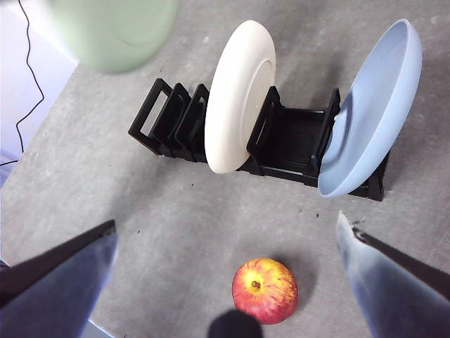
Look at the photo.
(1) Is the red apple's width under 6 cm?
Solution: no
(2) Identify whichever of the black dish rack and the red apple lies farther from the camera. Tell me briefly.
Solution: I think the black dish rack.
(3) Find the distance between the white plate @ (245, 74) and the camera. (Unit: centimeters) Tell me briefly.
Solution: Around 34.6 cm.
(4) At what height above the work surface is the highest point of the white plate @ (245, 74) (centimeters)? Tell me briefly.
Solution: Its top is 19.6 cm up.
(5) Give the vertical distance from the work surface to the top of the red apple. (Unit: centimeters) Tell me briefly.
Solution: It reaches 6.2 cm.
